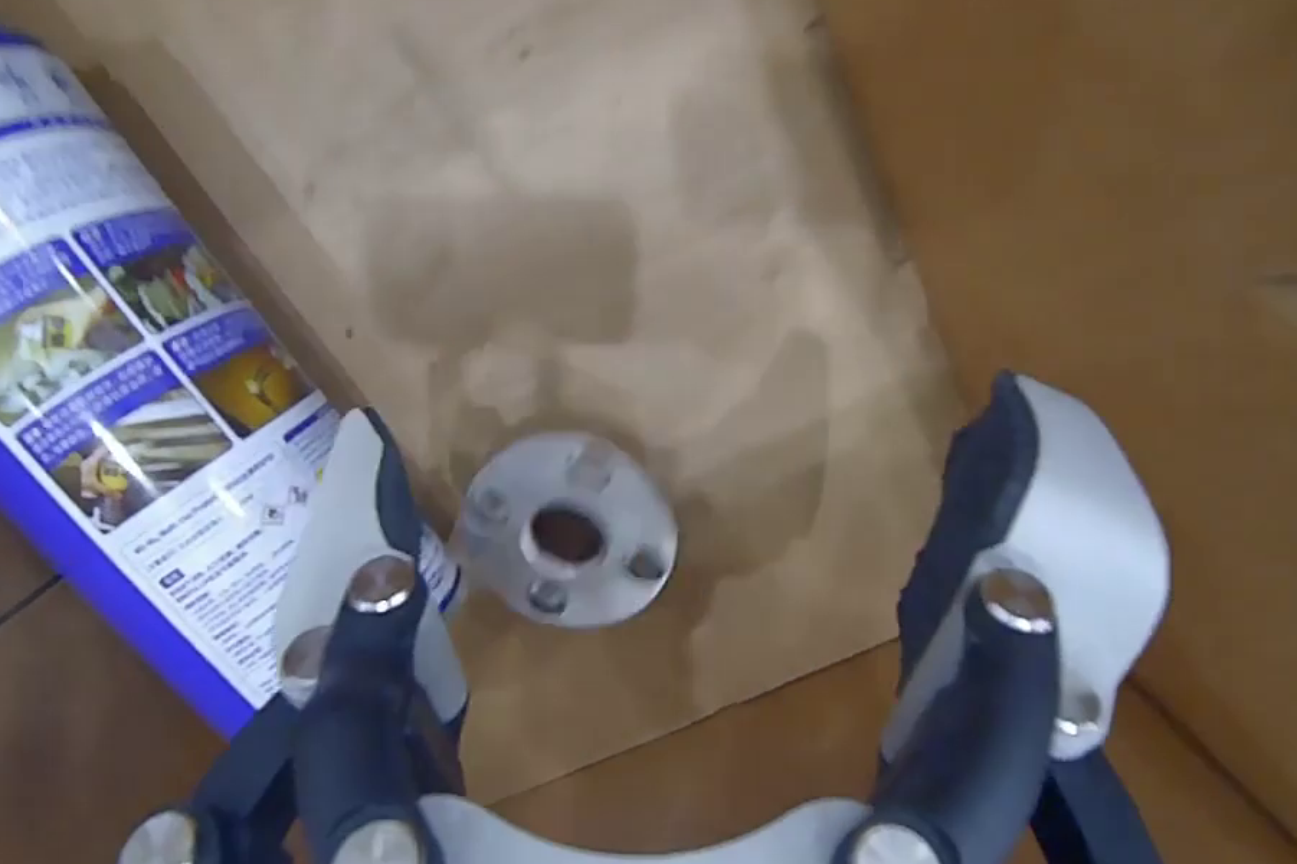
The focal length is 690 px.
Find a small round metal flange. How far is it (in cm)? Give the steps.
Location: (570, 547)
Edge pixels: (482, 469), (657, 593)
Apparent size = √((657 − 482)² + (593 − 469)²) = 214 px
Real size ≈ 5.6 cm
Depth = focal length × real size / apparent size = 690 × 5.6 / 214 = 18.1 cm
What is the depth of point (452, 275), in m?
0.179
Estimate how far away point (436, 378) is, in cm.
18.7
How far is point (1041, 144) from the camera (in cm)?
10.4
